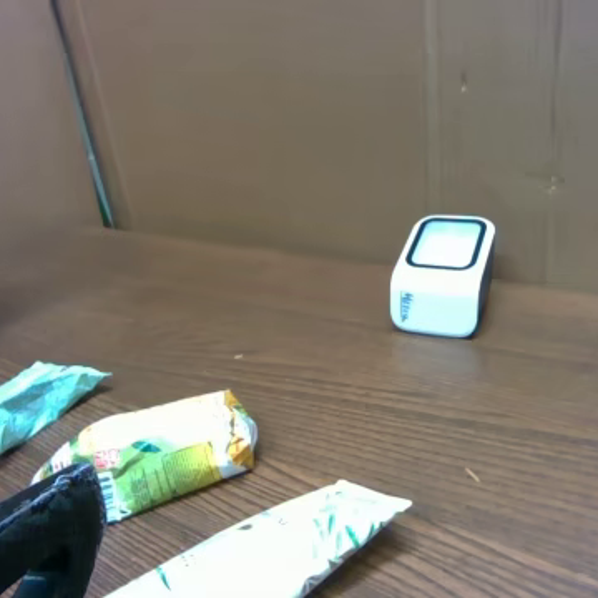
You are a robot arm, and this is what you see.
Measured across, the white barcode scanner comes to nine centimetres.
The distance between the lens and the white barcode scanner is fifty-two centimetres.
